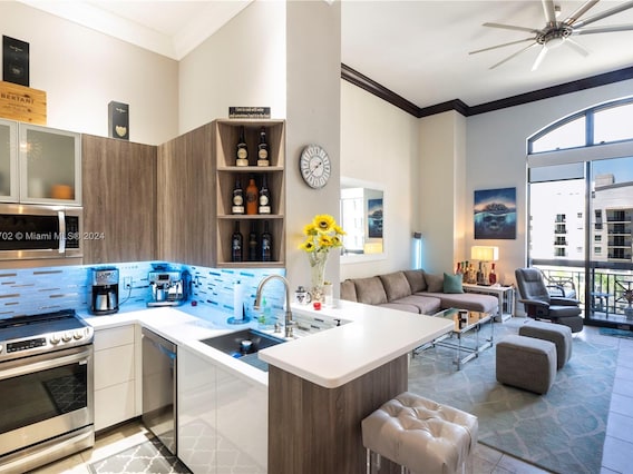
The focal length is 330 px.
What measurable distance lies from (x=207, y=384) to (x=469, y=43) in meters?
4.73

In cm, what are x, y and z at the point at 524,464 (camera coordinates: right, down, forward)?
(139, 152, 221)

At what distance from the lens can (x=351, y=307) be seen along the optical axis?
221cm

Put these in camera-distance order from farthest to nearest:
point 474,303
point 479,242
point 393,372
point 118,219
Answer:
point 479,242 > point 474,303 > point 118,219 > point 393,372

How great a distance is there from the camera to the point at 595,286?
543 cm

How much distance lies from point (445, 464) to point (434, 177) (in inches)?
228

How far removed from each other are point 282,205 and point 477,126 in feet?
18.5

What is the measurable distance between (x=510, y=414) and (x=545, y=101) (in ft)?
17.1

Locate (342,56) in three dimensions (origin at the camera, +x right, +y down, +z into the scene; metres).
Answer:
(0.36, -2.44, 4.47)

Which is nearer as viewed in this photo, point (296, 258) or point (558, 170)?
point (296, 258)

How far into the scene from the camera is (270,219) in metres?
2.39

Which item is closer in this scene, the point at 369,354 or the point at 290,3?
the point at 369,354

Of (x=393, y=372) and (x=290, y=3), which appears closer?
(x=393, y=372)

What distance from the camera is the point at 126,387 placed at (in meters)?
2.55

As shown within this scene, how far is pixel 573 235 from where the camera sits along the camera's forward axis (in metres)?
5.59

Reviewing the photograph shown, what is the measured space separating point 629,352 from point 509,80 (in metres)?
4.18

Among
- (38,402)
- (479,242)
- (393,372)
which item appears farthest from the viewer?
(479,242)

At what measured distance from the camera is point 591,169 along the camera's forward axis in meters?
5.40

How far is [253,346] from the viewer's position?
7.14 feet

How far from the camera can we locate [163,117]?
3.31 metres

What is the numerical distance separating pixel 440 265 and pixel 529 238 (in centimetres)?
161

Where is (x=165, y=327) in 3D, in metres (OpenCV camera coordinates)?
(-1.05, 0.63, 2.31)

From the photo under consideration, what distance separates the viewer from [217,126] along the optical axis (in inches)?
87.0
